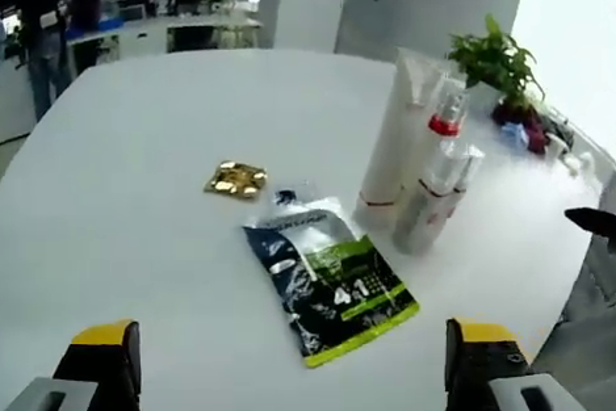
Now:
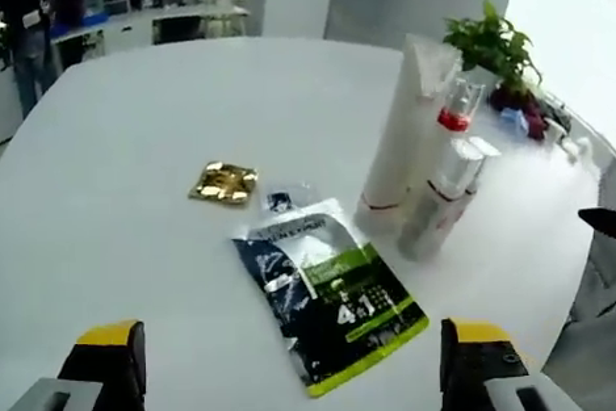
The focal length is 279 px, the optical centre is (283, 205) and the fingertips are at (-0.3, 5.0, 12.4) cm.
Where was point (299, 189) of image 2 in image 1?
[303, 186]
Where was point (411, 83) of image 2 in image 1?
[402, 92]
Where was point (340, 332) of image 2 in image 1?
[336, 311]
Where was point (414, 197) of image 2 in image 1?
[407, 195]
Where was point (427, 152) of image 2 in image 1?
[418, 155]
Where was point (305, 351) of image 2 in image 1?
[304, 326]
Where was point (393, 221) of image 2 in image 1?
[388, 217]
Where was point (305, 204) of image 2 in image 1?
[309, 200]
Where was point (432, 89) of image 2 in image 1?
[423, 98]
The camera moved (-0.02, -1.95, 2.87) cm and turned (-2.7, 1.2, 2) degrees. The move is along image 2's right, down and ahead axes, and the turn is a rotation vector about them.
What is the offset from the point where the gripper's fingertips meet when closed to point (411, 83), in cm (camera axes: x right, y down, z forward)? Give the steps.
Match in image 1: (402, 92)
Lens distortion: too large to triangulate
Estimated depth ≈ 16.5 cm
Right of the camera ≈ 8.9 cm
Down from the camera ≈ -8.4 cm
Offset = (right, down, depth) - fingertips = (8.9, -8.4, 16.5) - (-0.3, 5.0, 12.4) = (9.2, -13.4, 4.1) cm
Between the fingers? no
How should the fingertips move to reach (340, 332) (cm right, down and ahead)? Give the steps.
Match in image 1: (336, 311)
Lens distortion: too large to triangulate
Estimated depth ≈ 19.0 cm
Right of the camera ≈ 4.3 cm
Down from the camera ≈ 9.5 cm
Offset = (right, down, depth) - fingertips = (4.3, 9.5, 19.0) - (-0.3, 5.0, 12.4) = (4.6, 4.5, 6.6) cm
Between the fingers? no
